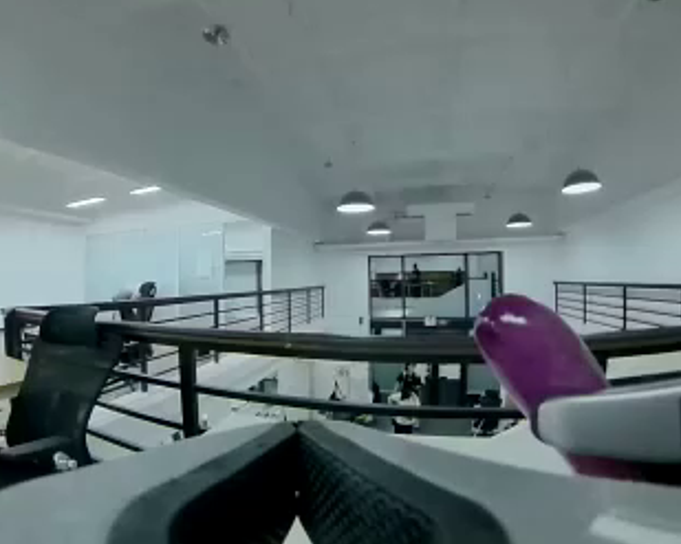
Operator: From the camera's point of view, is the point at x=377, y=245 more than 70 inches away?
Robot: yes
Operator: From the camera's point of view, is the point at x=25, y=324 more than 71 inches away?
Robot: no
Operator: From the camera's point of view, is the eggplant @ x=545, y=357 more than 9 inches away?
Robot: no
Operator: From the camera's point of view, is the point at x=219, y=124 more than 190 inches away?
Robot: no
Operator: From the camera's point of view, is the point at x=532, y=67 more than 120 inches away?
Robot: no
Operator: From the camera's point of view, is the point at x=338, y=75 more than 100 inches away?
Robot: no
